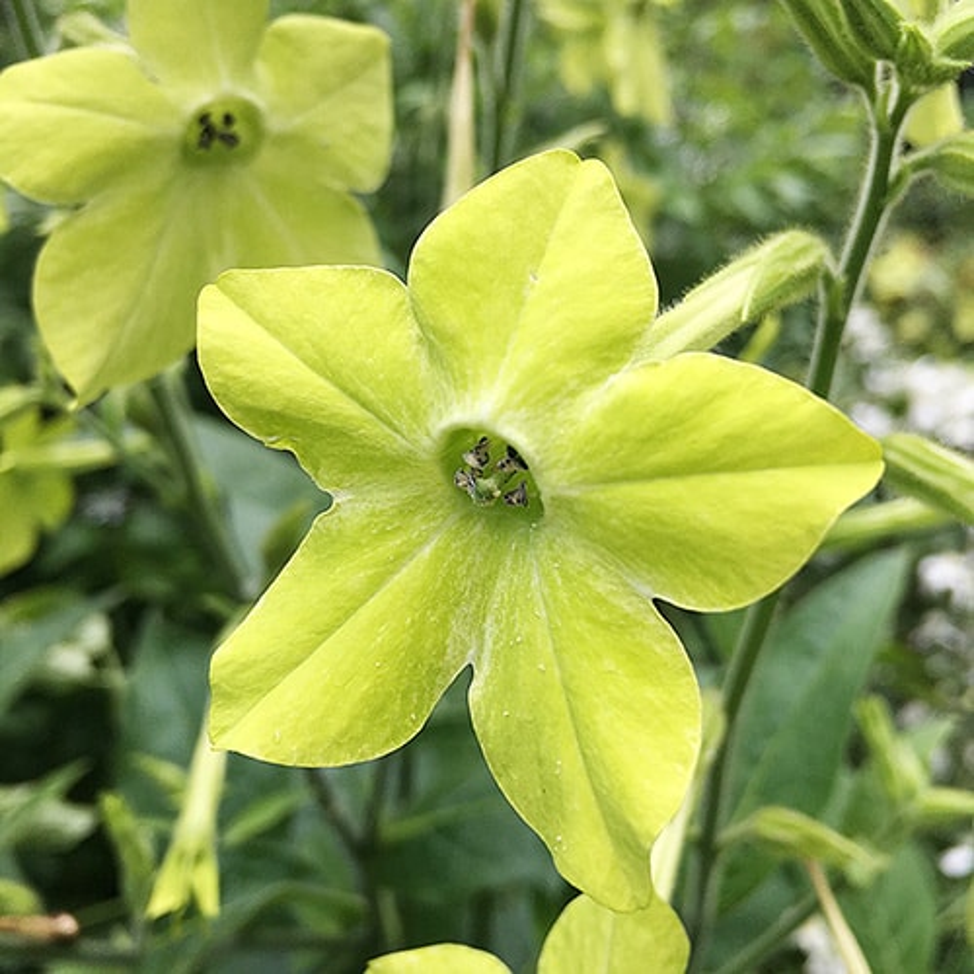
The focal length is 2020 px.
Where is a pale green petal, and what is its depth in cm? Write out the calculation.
Pixel: (583, 711)
Edge pixels: (544, 524), (626, 906)
Span in pixels = sqrt((626 - 544)^2 + (906 - 524)^2) = 391 px
True span: about 2.8 cm
Depth = focal length * true span / span in pixels = 2020 * 2.8 / 391 = 14.5 cm
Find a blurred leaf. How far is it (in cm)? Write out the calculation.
Pixel: (809, 698)
Edge pixels: (731, 897), (871, 558)
Span in pixels = sqrt((871 - 731)^2 + (897 - 558)^2) = 367 px
True span: about 4.4 cm
Depth = focal length * true span / span in pixels = 2020 * 4.4 / 367 = 24.2 cm
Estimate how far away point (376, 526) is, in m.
0.150
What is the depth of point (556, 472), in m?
0.144
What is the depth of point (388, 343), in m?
0.145
